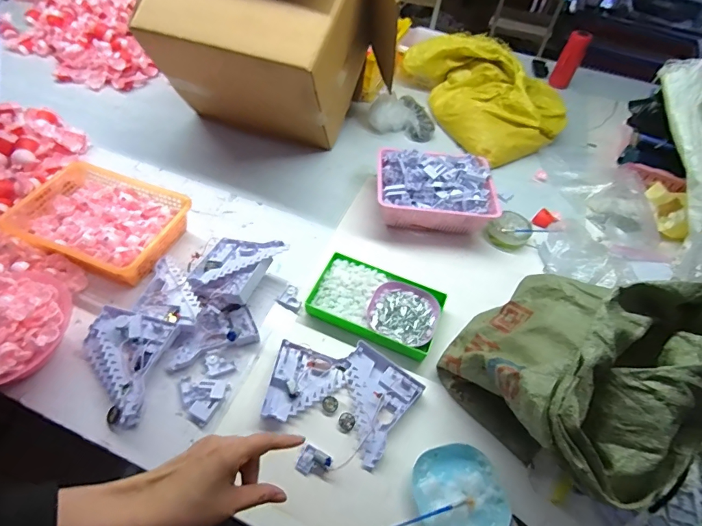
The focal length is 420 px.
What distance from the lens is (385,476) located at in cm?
63.3

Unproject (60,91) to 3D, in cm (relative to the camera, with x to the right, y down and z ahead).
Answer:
(-89.3, -52.7, 123.8)

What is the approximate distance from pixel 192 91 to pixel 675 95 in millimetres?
1159

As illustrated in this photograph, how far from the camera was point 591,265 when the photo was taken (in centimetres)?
74.1

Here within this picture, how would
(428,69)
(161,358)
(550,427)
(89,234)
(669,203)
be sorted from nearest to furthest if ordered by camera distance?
(550,427) < (161,358) < (89,234) < (669,203) < (428,69)

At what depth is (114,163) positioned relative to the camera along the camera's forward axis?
3.402 ft

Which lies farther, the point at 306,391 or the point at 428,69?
the point at 428,69

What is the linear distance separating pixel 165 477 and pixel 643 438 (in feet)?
1.63

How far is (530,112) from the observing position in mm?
1169

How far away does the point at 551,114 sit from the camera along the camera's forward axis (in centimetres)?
123.0

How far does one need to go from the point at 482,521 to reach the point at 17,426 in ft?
4.56

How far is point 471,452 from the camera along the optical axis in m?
0.67

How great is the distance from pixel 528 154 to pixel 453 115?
0.24 m

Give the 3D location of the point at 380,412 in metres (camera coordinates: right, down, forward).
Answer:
(0.047, 0.245, 0.692)

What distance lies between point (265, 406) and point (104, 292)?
0.40 m

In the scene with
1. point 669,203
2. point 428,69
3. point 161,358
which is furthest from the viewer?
point 428,69

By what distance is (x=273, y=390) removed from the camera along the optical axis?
68.8 centimetres

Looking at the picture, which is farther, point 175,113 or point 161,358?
point 175,113

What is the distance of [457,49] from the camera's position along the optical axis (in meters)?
1.26

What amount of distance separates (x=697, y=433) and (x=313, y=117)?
0.88 metres

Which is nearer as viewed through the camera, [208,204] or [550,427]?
[550,427]

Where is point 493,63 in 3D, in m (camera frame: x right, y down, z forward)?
(0.420, -0.591, 1.255)

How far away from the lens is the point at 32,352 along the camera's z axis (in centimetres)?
63.4
